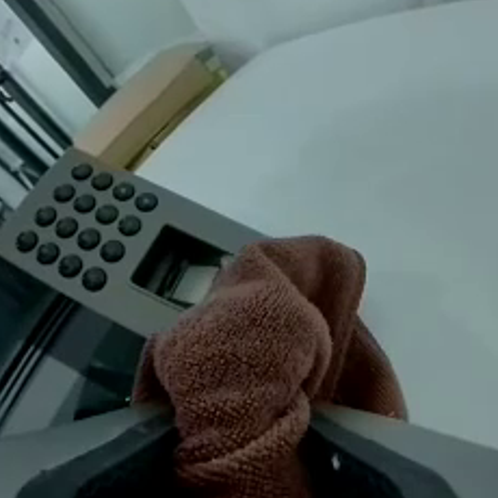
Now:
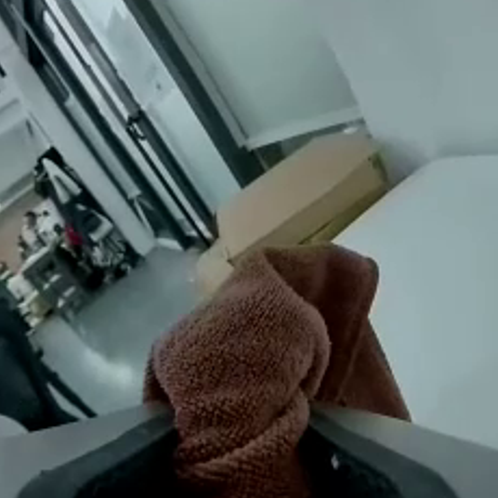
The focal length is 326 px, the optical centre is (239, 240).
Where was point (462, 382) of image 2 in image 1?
[257, 196]
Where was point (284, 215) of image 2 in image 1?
[127, 120]
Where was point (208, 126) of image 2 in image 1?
[73, 72]
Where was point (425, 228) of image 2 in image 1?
[244, 100]
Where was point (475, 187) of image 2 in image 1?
[289, 60]
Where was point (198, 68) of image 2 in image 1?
[53, 14]
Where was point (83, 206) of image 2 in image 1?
out of view
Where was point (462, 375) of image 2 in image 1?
[258, 191]
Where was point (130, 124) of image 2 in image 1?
out of view
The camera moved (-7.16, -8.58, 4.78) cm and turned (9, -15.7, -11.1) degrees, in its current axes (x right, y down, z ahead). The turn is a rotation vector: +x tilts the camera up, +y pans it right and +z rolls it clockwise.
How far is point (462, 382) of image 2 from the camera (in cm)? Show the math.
In image 1: (257, 196)
Lens distortion: too large to triangulate
Estimated depth ≈ 19.5 cm
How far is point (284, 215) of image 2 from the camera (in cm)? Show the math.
In image 1: (127, 120)
Lens distortion: too large to triangulate
Estimated depth ≈ 47.7 cm
